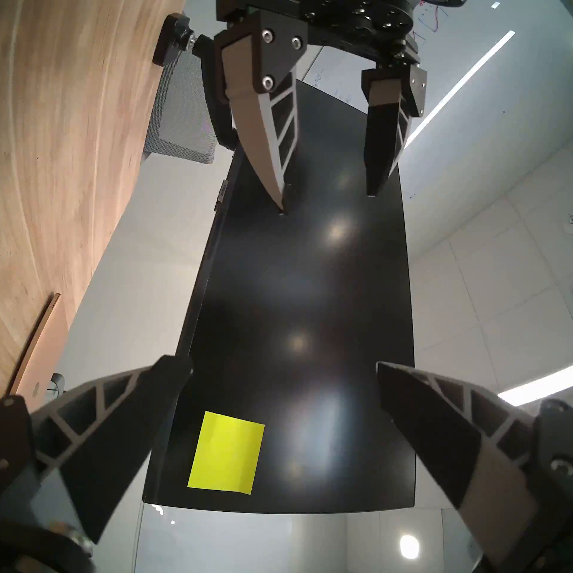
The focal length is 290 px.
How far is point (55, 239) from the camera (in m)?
0.390
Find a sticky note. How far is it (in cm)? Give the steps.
Pixel: (224, 464)
Edge pixels: (219, 490), (235, 418)
Apparent span = sqrt((235 - 219)^2 + (490 - 418)^2) = 74 px
True span: about 7.7 cm
Depth = focal length * true span / apparent span = 290 * 7.7 / 74 = 30.2 cm
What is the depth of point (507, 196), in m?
2.101
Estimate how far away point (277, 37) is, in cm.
10.6
